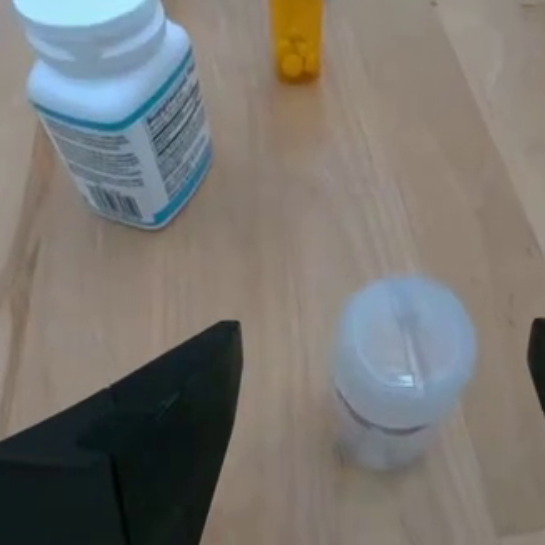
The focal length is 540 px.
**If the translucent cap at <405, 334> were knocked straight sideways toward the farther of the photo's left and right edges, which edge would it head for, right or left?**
left

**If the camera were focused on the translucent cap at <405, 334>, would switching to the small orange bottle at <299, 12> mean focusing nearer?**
no

